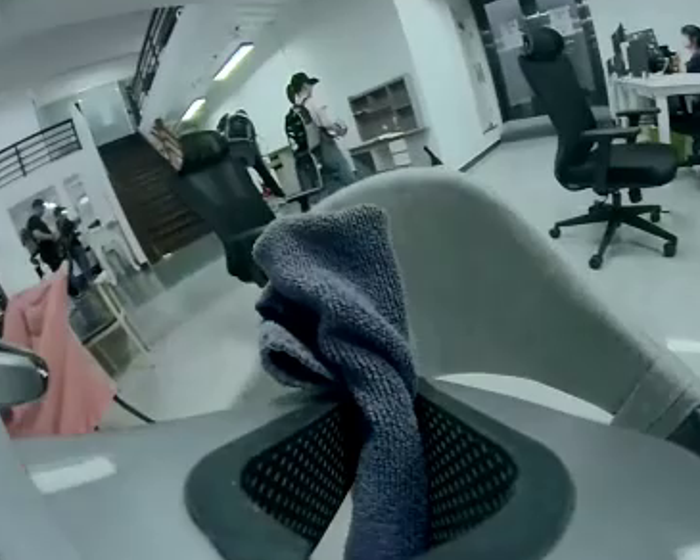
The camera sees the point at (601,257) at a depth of 1.04 m.
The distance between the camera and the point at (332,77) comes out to 3.13 m.
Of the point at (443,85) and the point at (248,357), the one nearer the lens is the point at (248,357).
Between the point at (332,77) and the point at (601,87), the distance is 4.01 m.
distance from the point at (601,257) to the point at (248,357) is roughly 1.85 m
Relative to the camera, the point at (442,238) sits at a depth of 0.30 m.
